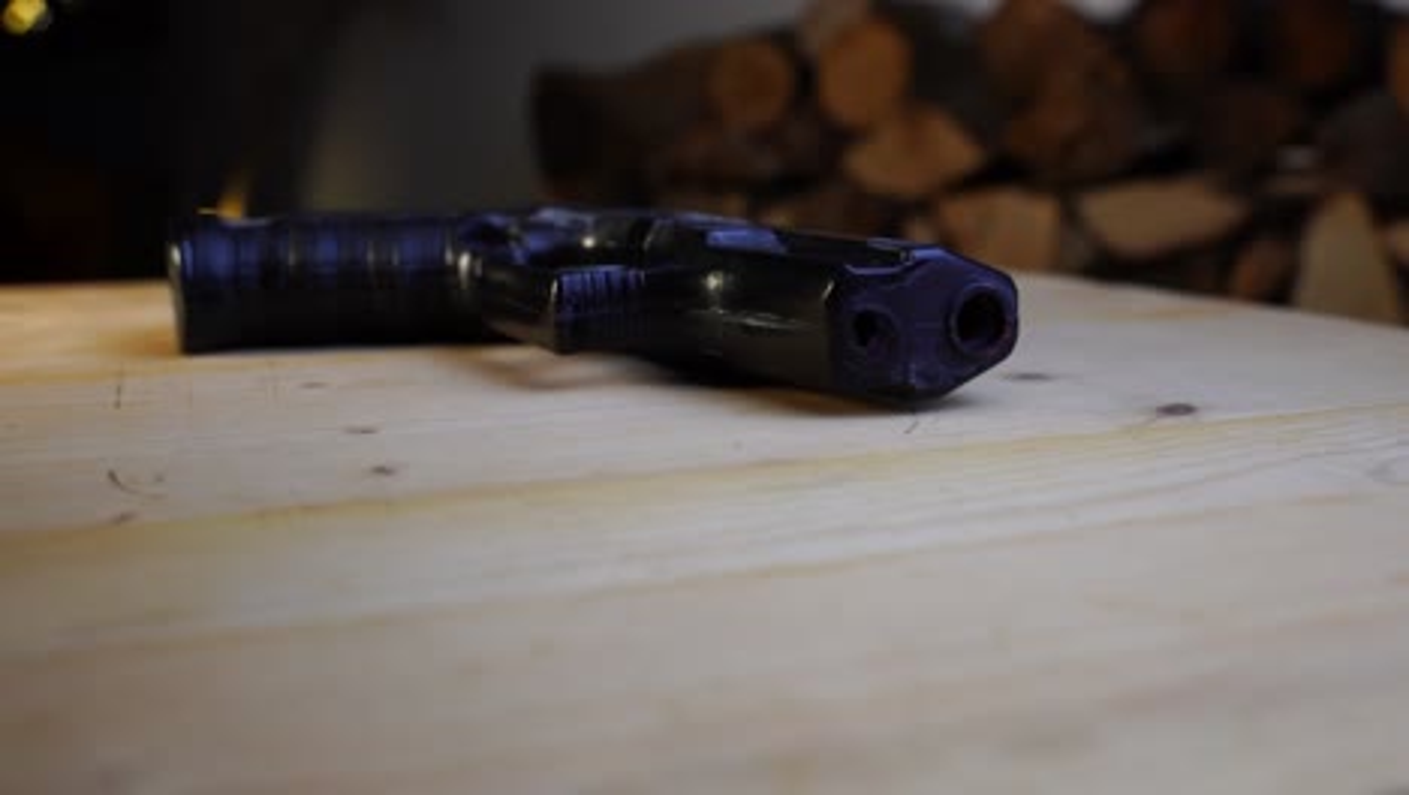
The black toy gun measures 26 mm across.
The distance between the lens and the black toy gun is 443 mm.
